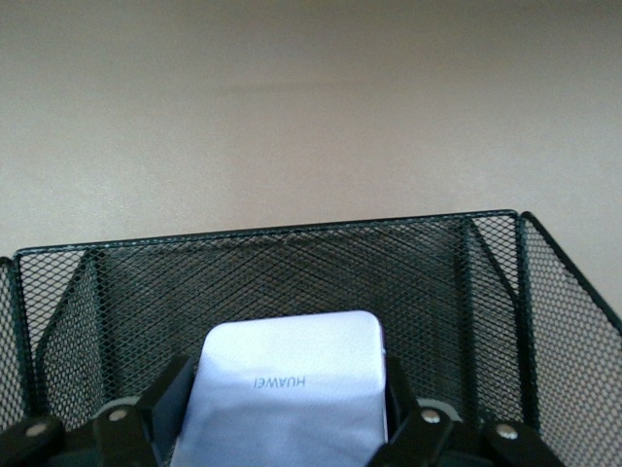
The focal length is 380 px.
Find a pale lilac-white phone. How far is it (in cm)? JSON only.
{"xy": [293, 359], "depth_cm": 13.5}
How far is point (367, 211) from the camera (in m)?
0.25
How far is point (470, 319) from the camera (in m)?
0.26
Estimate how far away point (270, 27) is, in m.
0.25
